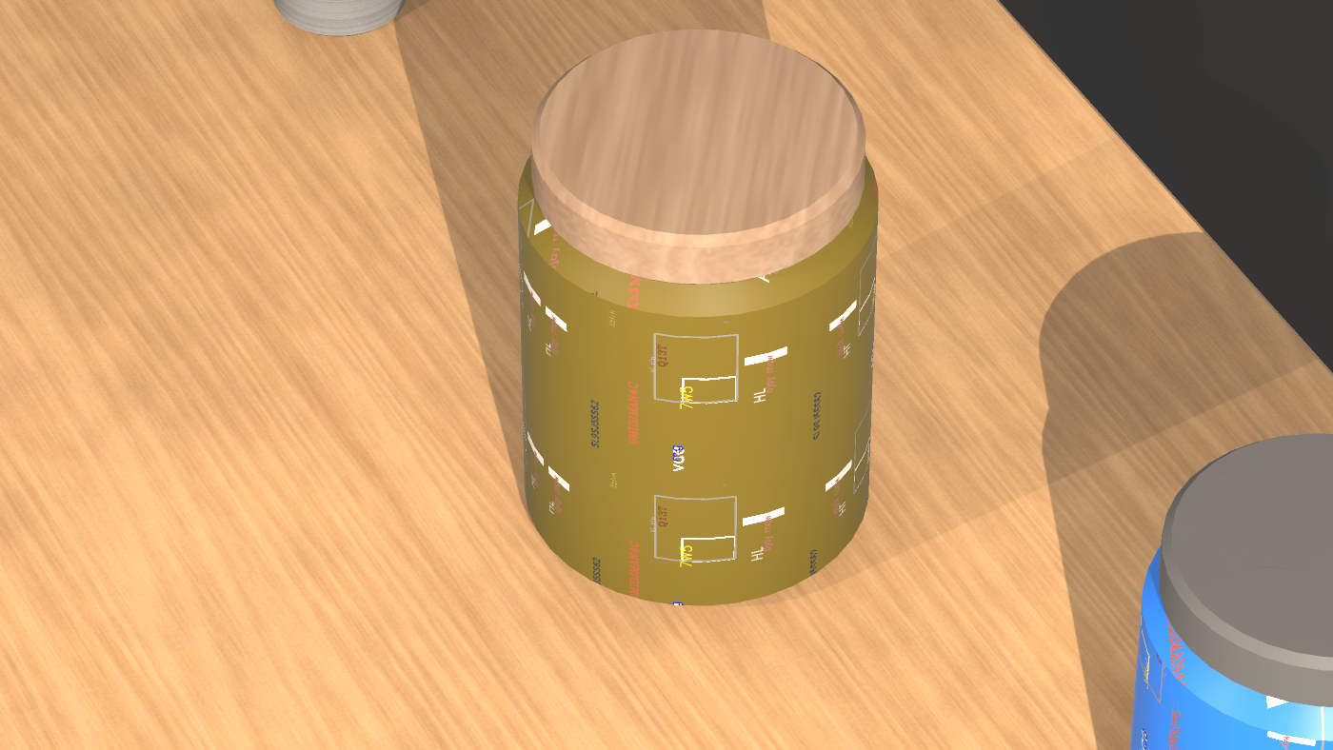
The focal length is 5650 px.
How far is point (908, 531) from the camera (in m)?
1.366
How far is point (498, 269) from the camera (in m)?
1.436
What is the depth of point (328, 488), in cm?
137.7
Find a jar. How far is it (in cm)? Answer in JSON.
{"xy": [697, 317], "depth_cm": 127.7}
